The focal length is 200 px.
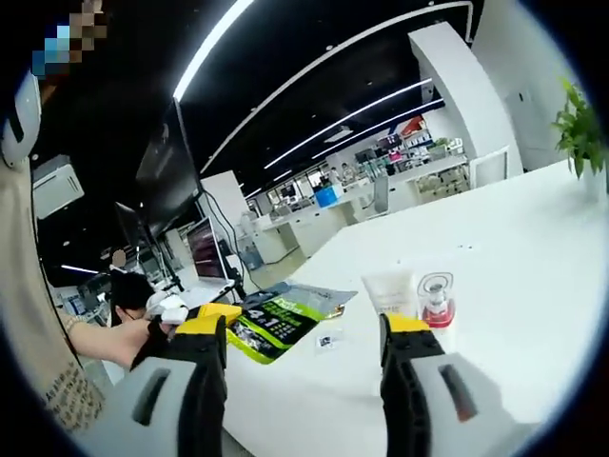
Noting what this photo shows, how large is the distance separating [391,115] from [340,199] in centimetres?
375.5

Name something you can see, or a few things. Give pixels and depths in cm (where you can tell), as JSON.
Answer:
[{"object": "potted plant", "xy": [579, 133]}, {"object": "small card", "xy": [328, 340], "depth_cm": 37.8}, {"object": "white tube", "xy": [390, 290], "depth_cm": 19.3}, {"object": "white table", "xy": [514, 248]}]

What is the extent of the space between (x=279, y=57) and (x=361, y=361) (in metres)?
2.815

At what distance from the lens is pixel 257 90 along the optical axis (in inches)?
92.06

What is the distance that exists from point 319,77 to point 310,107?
36.02 inches

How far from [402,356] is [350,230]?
3.617 feet

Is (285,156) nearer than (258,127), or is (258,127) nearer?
(258,127)

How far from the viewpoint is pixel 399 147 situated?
4.315 meters

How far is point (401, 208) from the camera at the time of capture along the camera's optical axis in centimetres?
211.9

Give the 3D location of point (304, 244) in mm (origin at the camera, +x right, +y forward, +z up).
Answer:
(45, 3274, -262)

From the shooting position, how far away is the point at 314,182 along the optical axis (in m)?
5.265

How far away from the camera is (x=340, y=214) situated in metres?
2.966

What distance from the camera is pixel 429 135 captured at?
13.946ft

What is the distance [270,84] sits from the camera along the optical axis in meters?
2.291

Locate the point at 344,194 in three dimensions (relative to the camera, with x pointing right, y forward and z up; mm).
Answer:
(715, 3273, 561)

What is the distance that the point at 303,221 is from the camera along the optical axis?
3132 millimetres

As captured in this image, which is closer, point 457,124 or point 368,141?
point 457,124

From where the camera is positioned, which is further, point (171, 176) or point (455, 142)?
point (455, 142)
